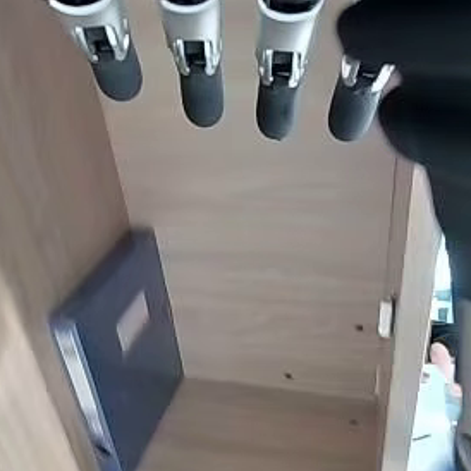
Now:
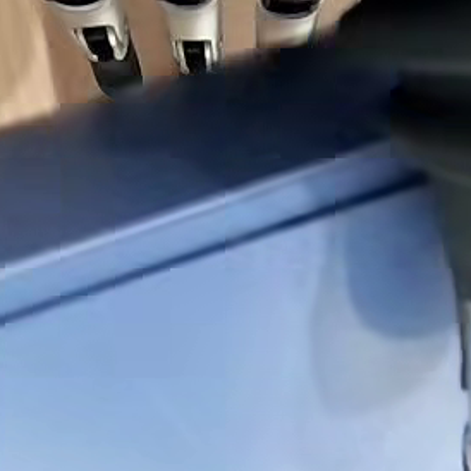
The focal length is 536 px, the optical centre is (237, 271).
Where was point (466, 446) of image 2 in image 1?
on the gripper
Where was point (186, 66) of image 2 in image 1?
on the gripper
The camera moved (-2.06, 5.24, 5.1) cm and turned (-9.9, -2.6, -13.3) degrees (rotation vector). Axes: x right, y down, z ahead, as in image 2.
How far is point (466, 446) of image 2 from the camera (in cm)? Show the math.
In image 1: it moves with the camera, so can't triangulate
Estimated depth ≈ 9.5 cm
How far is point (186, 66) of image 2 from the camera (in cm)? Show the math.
In image 1: it moves with the camera, so can't triangulate
Estimated depth ≈ 15.4 cm
